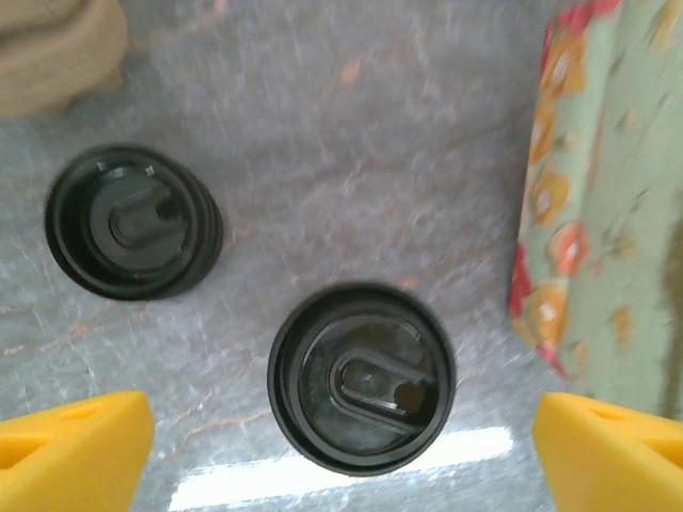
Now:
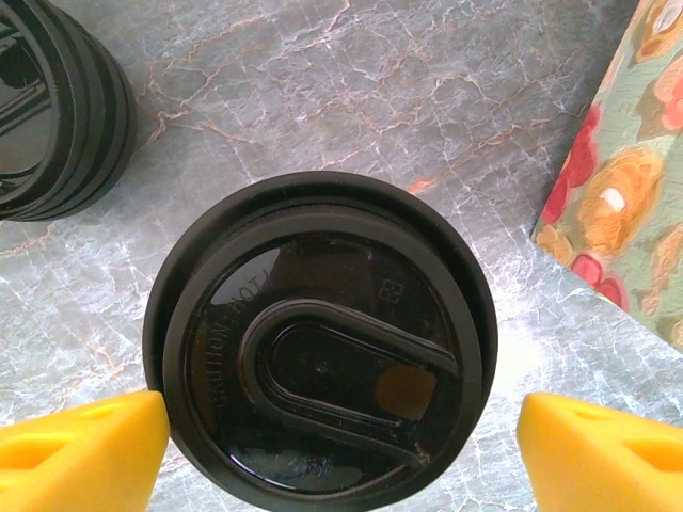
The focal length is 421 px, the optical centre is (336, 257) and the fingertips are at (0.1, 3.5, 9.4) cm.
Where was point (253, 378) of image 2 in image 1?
[334, 387]
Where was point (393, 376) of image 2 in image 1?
[403, 388]
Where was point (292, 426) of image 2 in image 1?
[351, 413]
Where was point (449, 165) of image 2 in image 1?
[426, 270]
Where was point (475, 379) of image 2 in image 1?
[445, 388]
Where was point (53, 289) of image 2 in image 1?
[144, 351]
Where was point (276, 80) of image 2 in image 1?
[312, 213]
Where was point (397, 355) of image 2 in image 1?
[405, 377]
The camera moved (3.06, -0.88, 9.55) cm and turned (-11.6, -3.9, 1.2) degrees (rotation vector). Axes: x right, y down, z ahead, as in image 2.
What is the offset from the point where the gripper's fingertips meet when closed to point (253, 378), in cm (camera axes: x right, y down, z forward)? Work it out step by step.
Same point in image 1: (334, 387)
Lens distortion: small
Without the rotation = (334, 387) rotated by (11.6, 3.9, -1.2) degrees = (364, 298)
Shift in x = 364 - 253 = 111 px
Pixels from centre = 364 - 336 = 28 px
Depth = (focal length * move right - pixels from centre * move ahead) / shift = (421 * 3.06 - 28 * 9.55) / 111 = (1288.26 - 267.4) / 111 = 1020.86 / 111 = 9.2 cm
Right of the camera = (x - centre x) * depth / focal length = (253 - 336) * 9.2 / 421 = -1.8 cm
Down from the camera = (y - centre y) * depth / focal length = (378 - 257) * 9.2 / 421 = 2.6 cm
Offset = (right, down, depth) - fingertips = (-1.8, 2.6, 9.2) - (0.1, 3.5, 9.4) = (-1.9, -0.9, -0.2) cm
Between the fingers? yes
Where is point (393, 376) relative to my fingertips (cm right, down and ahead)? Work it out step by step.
Same point in image 1: (403, 388)
Lens distortion: small
Without the rotation = (403, 388) rotated by (11.6, 3.9, -1.2) degrees = (431, 298)
Shift in y = 298 - 376 = -78 px
Pixels from centre = 298 - 257 = 41 px
Depth = (focal length * move down - pixels from centre * move ahead) / shift = (421 * (-0.88) - 41 * 9.55) / (-78) = (-370.48 - 391.55) / (-78) = -762.03 / (-78) = 9.8 cm
Right of the camera = (x - centre x) * depth / focal length = (393 - 336) * 9.8 / 421 = 1.3 cm
Down from the camera = (y - centre y) * depth / focal length = (376 - 257) * 9.8 / 421 = 2.8 cm
Offset = (right, down, depth) - fingertips = (1.3, 2.8, 9.8) - (0.1, 3.5, 9.4) = (1.2, -0.7, 0.4) cm
Between the fingers? maybe
